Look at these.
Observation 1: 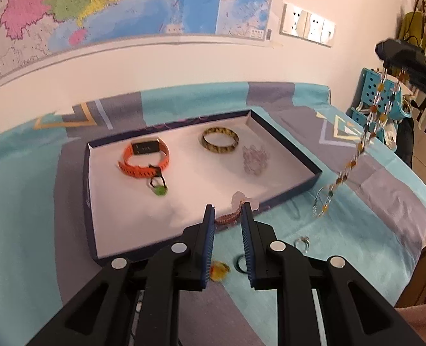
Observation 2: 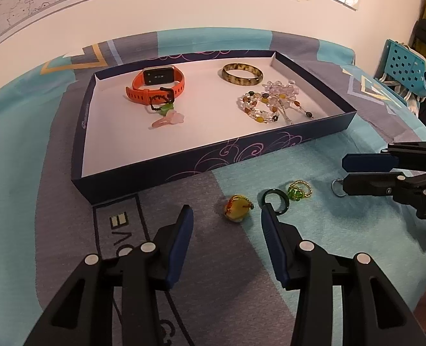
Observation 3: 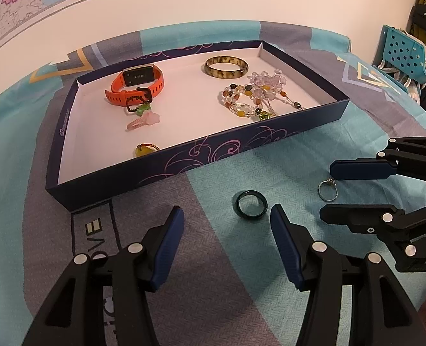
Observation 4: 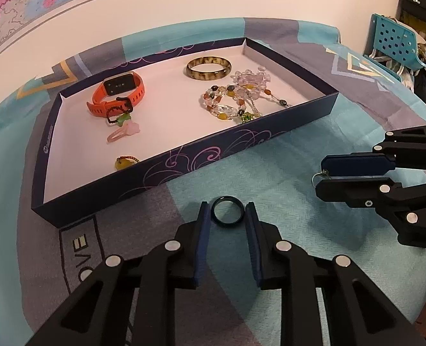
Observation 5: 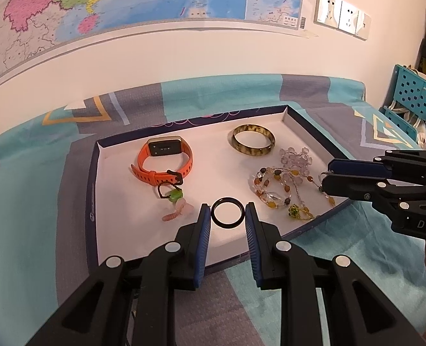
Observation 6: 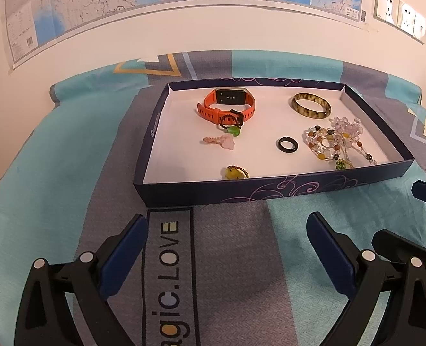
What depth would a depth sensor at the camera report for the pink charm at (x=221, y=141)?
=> roughly 8.2 inches
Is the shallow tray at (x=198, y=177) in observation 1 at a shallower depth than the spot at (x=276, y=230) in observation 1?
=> no
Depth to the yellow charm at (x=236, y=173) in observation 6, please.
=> roughly 6.8 inches
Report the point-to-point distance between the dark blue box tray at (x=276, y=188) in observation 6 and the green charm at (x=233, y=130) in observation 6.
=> roughly 3.6 inches
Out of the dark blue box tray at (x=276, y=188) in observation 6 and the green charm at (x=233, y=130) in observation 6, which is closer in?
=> the dark blue box tray
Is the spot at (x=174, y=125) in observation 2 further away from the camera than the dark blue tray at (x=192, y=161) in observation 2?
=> yes
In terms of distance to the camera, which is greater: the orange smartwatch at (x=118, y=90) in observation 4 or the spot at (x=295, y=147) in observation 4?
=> the orange smartwatch at (x=118, y=90) in observation 4
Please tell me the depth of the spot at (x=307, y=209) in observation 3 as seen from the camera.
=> roughly 5.2 inches
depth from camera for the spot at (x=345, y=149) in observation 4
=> roughly 6.3 inches
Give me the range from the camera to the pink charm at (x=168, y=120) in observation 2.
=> roughly 7.4 inches
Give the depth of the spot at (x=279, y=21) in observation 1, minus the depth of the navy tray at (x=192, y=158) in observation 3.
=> 8.7 inches
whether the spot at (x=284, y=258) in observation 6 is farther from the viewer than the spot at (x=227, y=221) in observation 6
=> no
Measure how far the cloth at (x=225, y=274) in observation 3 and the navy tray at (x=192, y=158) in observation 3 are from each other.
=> roughly 3.2 inches
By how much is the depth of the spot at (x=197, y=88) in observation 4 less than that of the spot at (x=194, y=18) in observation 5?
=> 1.6 inches
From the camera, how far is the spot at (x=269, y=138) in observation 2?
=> roughly 6.2 inches
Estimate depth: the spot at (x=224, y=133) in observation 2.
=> roughly 7.4 inches
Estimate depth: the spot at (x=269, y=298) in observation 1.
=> roughly 6.3 inches
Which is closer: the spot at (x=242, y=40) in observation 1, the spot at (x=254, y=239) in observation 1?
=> the spot at (x=254, y=239) in observation 1
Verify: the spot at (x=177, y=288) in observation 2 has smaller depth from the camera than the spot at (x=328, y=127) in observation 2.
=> yes
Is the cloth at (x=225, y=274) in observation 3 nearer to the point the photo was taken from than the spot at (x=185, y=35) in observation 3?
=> yes
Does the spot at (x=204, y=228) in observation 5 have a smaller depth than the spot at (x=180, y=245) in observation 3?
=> yes
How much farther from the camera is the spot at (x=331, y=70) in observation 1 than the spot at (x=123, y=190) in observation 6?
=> 14.7 inches
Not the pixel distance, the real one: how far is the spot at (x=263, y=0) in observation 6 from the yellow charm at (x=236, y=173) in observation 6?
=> roughly 13.2 inches
